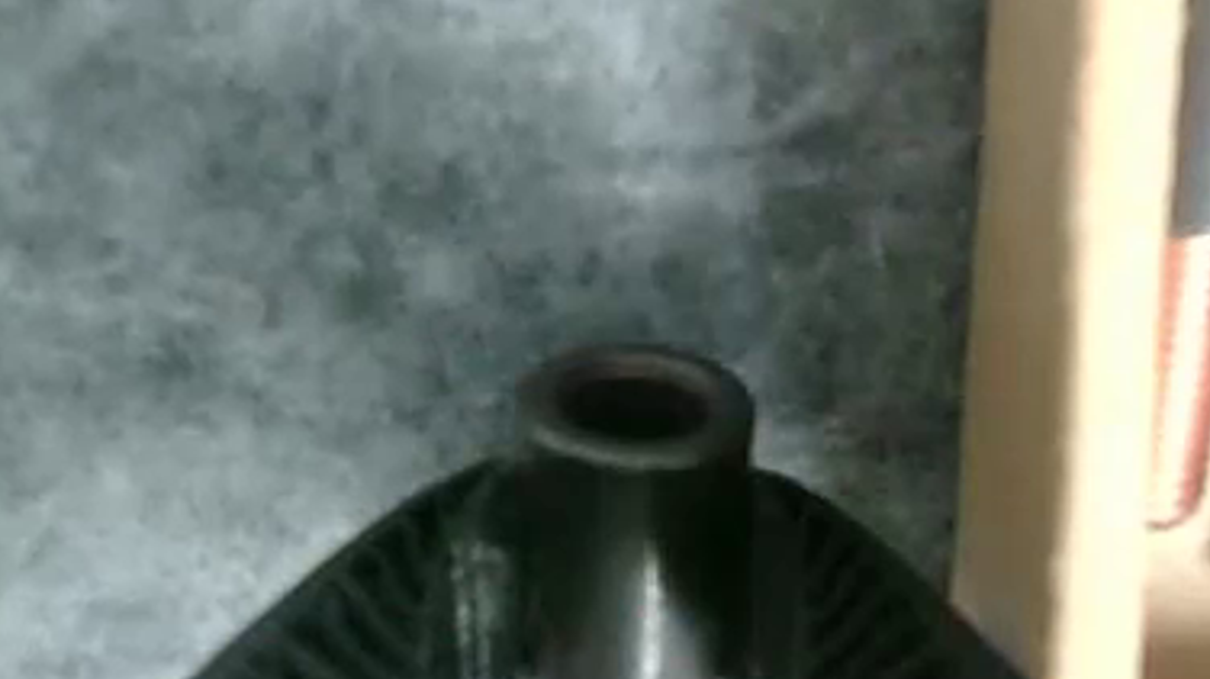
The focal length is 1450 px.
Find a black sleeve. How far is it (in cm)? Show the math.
Pixel: (629, 593)
Opposite edges: (517, 580), (755, 587)
Size in pixels = √((755 - 517)² + (587 - 580)²) = 238 px
Physical size ≈ 1.9 cm
Distance = focal length × physical size / size in pixels = 1450 × 1.9 / 238 = 11.6 cm
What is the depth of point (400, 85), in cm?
12.9
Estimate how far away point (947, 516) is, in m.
0.135
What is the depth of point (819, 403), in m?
0.132
